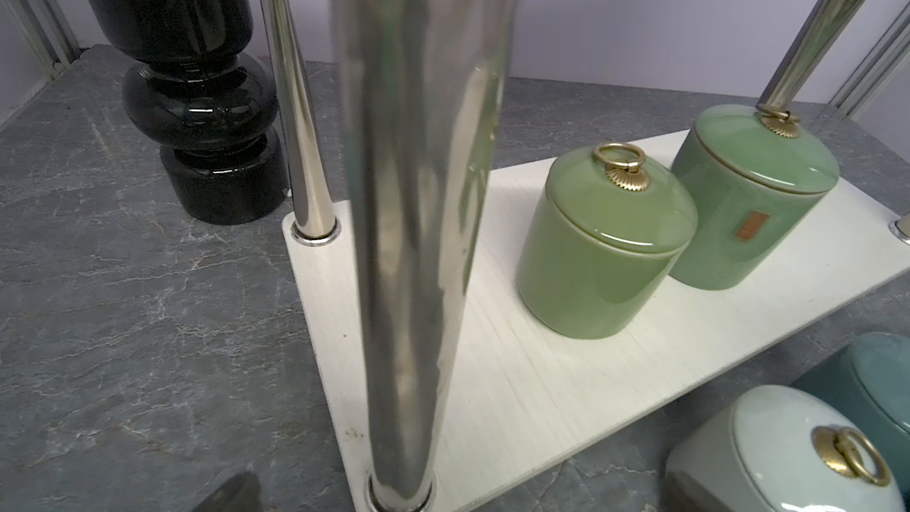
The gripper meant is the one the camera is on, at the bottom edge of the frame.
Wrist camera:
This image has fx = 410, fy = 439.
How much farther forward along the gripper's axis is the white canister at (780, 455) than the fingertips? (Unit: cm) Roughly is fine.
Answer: 6 cm.
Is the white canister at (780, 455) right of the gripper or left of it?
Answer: Right.
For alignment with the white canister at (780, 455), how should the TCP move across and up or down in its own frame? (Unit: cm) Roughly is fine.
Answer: Right by 15 cm, down by 7 cm.
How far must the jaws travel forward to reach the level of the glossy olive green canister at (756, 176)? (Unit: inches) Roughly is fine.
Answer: 6 in.
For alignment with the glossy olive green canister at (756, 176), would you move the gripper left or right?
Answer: Right.
